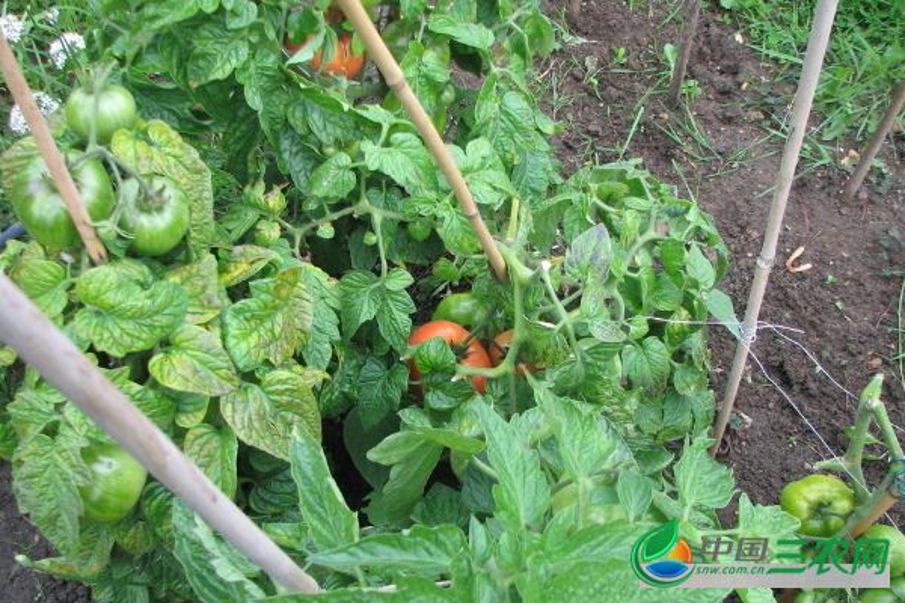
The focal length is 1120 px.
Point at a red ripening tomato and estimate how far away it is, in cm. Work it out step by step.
Position in the image: (451, 339)
Edges: (411, 335), (489, 365)
Size in pixels = √((489 - 411)² + (365 - 335)²) = 84 px
Real size ≈ 8.3 cm
Distance = focal length · real size / size in pixels = 1120 · 8.3 / 84 = 110.7 cm
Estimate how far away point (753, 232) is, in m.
1.546
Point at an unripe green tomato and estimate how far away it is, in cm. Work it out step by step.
Position in the image: (110, 484)
Edges: (101, 523), (116, 445)
Size in pixels = √((116 - 101)² + (523 - 445)²) = 79 px
Real size ≈ 6.0 cm
Distance = focal length · real size / size in pixels = 1120 · 6.0 / 79 = 85.1 cm
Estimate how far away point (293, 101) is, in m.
1.026
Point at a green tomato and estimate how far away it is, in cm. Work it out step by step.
Position in the image: (53, 207)
Edges: (12, 210), (112, 187)
Size in pixels = √((112 - 12)² + (210 - 187)²) = 103 px
Real size ≈ 7.6 cm
Distance = focal length · real size / size in pixels = 1120 · 7.6 / 103 = 82.6 cm
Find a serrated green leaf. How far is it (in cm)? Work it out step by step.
Position in the image: (400, 550)
Edges: (309, 558), (466, 544)
Size in pixels = √((466 - 309)² + (558 - 544)²) = 158 px
Real size ≈ 10.1 cm
Distance = focal length · real size / size in pixels = 1120 · 10.1 / 158 = 71.6 cm
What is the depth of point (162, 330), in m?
0.841
